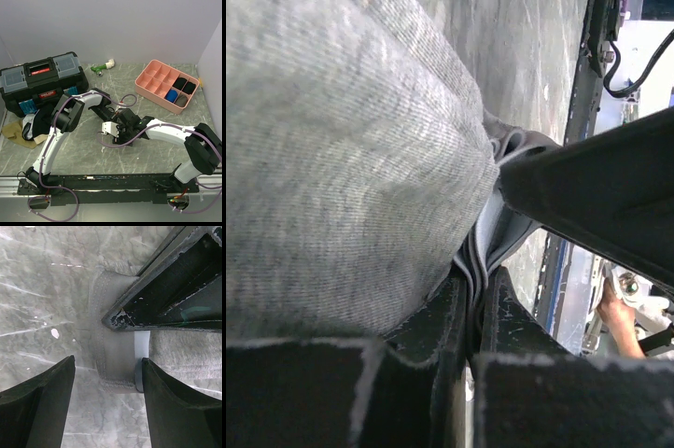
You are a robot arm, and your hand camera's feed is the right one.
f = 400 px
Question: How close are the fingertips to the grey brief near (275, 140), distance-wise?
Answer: approximately 10.6 cm

